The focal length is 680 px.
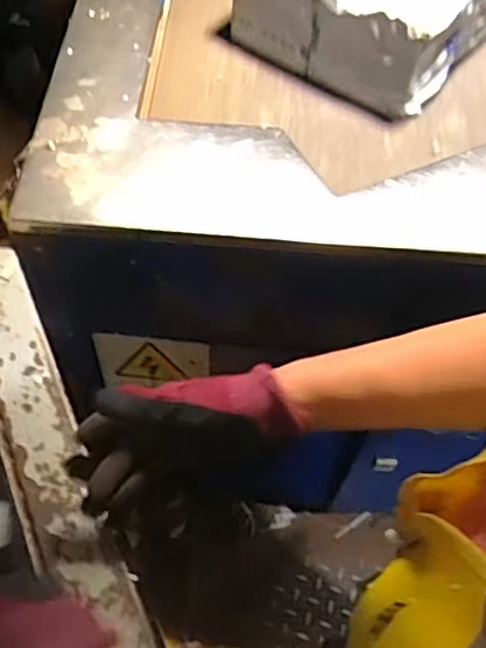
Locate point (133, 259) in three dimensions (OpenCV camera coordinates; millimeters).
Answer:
(-115, -68, 702)

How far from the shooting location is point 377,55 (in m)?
0.753

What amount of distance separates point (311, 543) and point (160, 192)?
912 millimetres

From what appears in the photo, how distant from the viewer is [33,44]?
6.138ft

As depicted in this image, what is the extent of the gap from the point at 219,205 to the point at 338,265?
0.430 feet

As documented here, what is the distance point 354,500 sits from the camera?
4.058ft

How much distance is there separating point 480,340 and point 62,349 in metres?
0.552

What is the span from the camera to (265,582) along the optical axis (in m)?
1.321

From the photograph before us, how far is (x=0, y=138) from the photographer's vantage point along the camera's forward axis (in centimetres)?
168.7

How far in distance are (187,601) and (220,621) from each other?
71 mm

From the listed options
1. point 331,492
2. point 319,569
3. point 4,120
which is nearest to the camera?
point 331,492

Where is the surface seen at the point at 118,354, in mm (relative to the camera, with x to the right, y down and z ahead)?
(-162, 39, 874)

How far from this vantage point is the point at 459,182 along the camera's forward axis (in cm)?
71.1

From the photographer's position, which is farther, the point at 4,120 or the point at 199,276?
the point at 4,120

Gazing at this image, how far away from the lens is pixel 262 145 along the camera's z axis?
0.728m

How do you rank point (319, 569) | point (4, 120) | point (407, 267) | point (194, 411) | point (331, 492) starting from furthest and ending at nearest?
point (4, 120) > point (319, 569) > point (331, 492) > point (407, 267) > point (194, 411)

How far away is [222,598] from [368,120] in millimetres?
921

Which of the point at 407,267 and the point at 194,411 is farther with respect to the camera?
the point at 407,267

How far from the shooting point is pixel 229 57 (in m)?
0.833

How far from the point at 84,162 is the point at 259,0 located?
0.285 metres

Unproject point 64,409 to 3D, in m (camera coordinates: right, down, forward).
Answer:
(-0.156, 0.074, 0.589)

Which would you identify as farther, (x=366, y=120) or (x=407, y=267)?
(x=366, y=120)

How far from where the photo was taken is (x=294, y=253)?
67.0 centimetres
